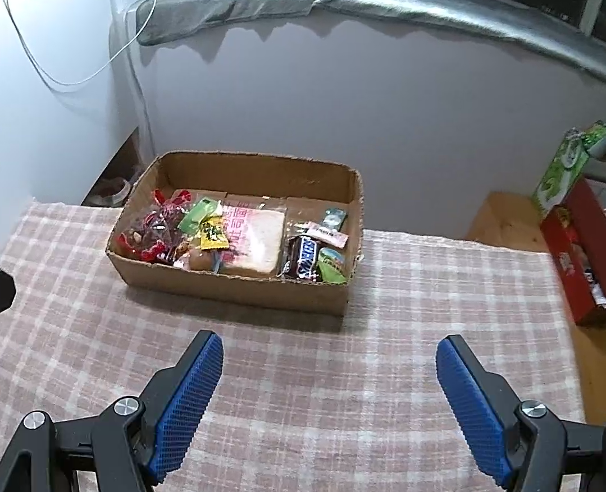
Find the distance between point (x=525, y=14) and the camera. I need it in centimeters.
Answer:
82.1 cm
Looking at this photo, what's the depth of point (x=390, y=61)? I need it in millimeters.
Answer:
629 mm
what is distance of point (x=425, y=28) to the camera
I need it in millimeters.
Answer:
558 mm
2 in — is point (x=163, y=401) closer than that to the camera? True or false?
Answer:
false
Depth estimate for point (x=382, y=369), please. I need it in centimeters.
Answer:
31.2 cm
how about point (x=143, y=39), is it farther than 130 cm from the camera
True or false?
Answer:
false
